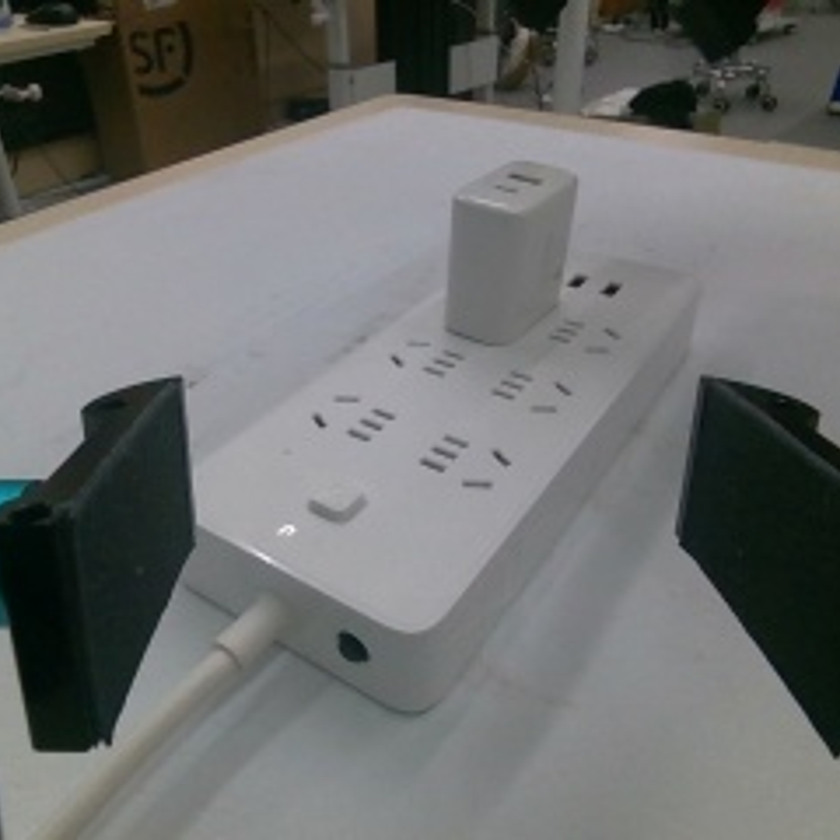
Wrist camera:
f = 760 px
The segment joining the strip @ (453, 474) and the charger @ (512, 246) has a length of 81 mm.
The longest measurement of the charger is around 62 mm.
